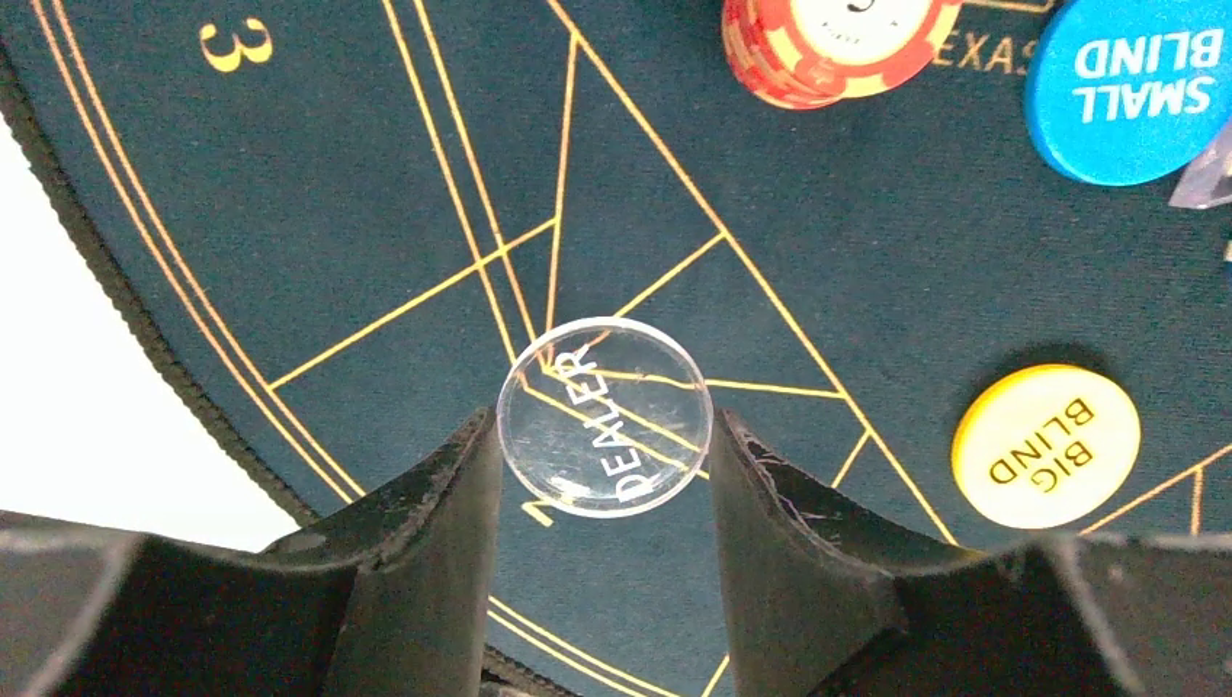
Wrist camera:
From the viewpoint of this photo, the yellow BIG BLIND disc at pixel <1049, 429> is 174 mm away.
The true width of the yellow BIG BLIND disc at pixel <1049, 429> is 50 mm.
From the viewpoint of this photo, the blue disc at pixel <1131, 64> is 145 mm away.
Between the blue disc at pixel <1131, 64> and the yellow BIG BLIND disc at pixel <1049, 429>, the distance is 94 mm.
